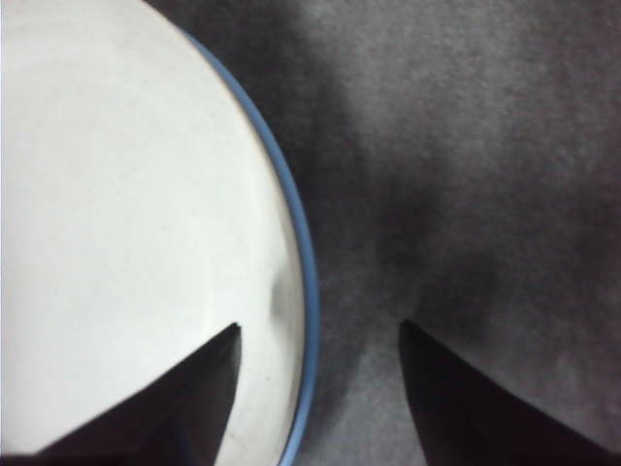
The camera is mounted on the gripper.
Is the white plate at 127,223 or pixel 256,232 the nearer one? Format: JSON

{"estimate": "pixel 256,232"}

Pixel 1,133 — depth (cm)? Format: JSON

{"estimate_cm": 17.0}

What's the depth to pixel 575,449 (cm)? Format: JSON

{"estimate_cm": 6.6}

